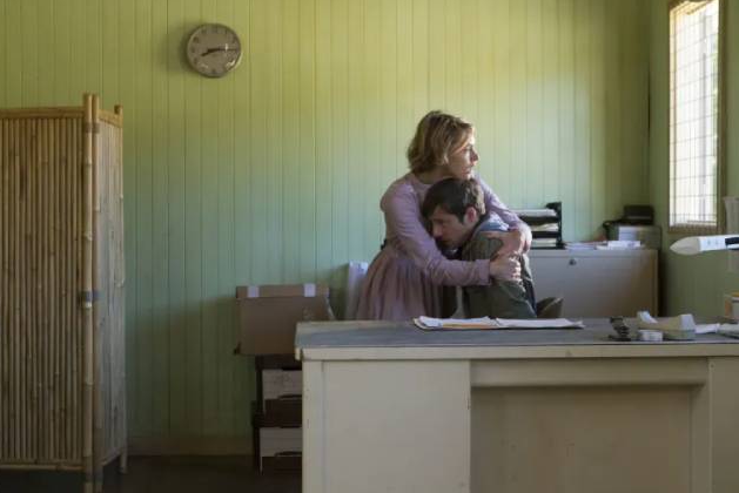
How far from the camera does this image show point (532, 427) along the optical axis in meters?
2.45

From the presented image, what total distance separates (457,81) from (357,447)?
10.1 feet

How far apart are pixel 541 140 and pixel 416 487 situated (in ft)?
10.1

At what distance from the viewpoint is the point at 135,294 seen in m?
4.98

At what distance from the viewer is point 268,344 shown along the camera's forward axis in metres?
4.74

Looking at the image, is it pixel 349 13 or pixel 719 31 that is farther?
pixel 349 13

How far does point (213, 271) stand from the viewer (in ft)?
16.4

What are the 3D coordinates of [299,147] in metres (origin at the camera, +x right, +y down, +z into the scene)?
(-0.37, -0.52, 4.98)

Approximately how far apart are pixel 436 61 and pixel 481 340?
9.54ft

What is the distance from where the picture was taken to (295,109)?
16.3ft

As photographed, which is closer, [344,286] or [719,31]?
[719,31]

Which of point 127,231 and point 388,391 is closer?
point 388,391

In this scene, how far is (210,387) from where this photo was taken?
503cm

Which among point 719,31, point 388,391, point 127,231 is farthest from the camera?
point 127,231

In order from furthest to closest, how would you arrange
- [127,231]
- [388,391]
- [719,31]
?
[127,231], [719,31], [388,391]

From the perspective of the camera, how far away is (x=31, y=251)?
14.2 feet

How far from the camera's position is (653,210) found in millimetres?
4897

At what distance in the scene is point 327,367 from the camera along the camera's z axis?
2273 mm

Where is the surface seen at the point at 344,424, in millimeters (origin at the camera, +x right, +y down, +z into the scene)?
(-59, 428, 2269)

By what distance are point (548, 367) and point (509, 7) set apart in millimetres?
3118

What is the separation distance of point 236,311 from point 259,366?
42 cm

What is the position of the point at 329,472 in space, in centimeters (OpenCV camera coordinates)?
(-10, 55, 227)

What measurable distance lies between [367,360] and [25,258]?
2583mm
